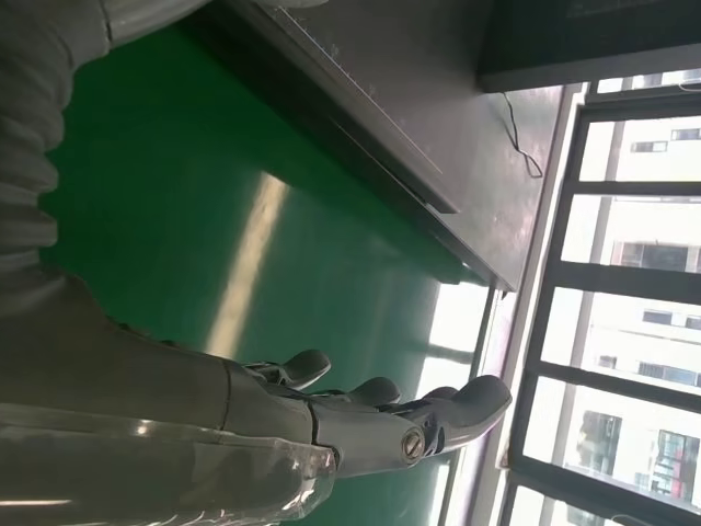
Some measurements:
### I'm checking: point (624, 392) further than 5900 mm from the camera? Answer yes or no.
no

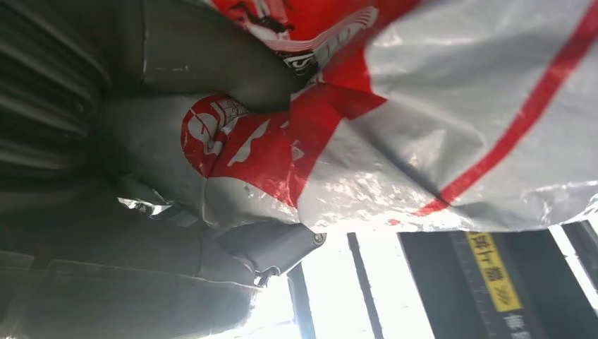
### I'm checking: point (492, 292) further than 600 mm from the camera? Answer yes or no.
no

